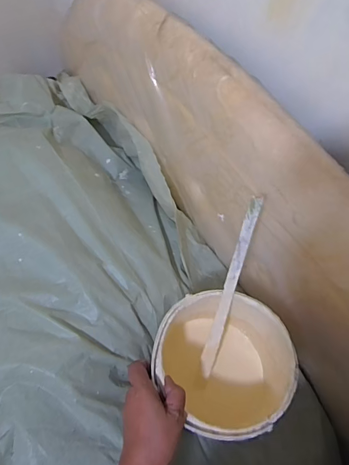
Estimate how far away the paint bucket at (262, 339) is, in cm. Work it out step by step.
Opposite edges: (221, 290), (221, 440)
Physical size ≈ 22.0 cm
Size in pixels = 440 - 290 = 150 px
Focal length ≈ 360 px
Depth = focal length × physical size / size in pixels = 360 × 22.0 / 150 = 52.8 cm
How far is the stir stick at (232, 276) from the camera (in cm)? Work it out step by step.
Opposite edges: (256, 197), (203, 375)
Physical size ≈ 25.9 cm
Size in pixels = √((256 - 203)² + (375 - 197)²) = 186 px
Depth = focal length × physical size / size in pixels = 360 × 25.9 / 186 = 50.1 cm
